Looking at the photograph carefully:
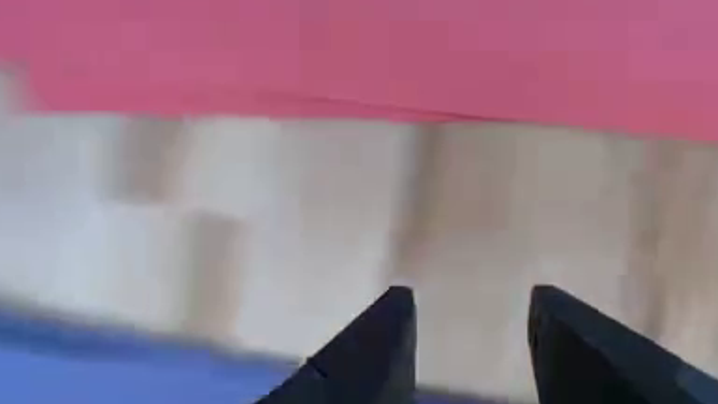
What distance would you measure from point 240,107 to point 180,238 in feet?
0.142

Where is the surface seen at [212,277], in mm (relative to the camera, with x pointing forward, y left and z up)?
(187, 43, -23)

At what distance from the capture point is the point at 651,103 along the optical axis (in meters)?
0.161

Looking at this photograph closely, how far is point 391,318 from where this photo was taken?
86mm

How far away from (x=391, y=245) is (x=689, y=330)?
0.299ft

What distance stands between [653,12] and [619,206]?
5.4 centimetres

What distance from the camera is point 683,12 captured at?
15.6 cm

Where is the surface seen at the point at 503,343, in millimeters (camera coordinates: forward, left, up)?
(176, -43, -42)

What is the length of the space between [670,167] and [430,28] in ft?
0.255

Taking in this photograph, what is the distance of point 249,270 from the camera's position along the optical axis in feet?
0.607

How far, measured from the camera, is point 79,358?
191 mm

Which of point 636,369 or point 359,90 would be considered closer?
point 636,369

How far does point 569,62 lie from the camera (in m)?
0.163

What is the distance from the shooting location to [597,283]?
0.170m

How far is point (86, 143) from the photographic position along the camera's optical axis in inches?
7.36

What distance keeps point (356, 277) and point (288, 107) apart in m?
0.053

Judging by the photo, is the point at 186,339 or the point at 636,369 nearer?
the point at 636,369

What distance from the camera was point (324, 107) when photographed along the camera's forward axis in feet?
0.574

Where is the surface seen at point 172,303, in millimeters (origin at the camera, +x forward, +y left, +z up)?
(190, 56, -31)

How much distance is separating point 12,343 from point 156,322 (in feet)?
0.140

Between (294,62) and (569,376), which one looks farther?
(294,62)
